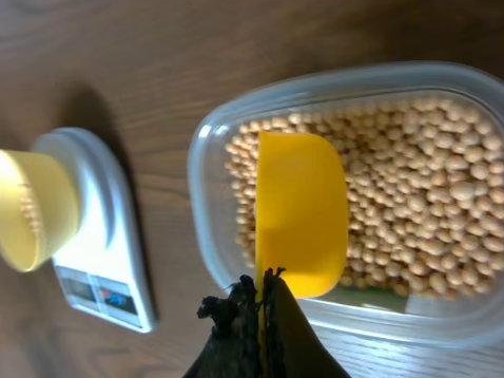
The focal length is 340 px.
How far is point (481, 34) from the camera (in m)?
0.17
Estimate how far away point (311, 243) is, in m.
0.12
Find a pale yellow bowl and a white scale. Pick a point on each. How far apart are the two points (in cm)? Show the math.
Pale yellow bowl: at (1, 182), depth ≈ 35.2 cm
White scale: at (99, 266), depth ≈ 36.4 cm
Gap across the image ≈ 13.2 cm
Depth gap = 36.4 − 35.2 = 1.2 cm
Straight-line distance = √(gap across the image² + depth gap²) = √(13.2² + 1.2²) = 13.3 cm
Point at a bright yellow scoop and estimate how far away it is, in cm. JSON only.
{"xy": [301, 194], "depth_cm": 11.7}
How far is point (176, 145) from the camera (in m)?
0.30
